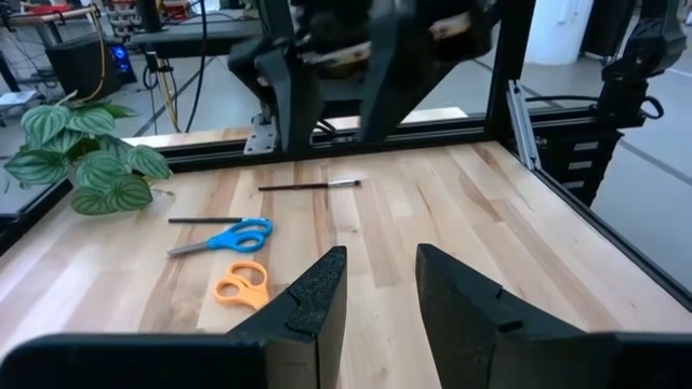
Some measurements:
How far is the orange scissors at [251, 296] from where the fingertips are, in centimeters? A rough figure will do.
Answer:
27 cm in a straight line.
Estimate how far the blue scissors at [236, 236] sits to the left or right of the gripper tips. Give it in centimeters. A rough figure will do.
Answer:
That's 15 cm left.
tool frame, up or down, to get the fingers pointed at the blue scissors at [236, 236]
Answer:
It's down in the gripper's frame.
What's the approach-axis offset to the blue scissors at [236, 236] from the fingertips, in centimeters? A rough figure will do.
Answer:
Roughly 29 cm ahead of the tips.
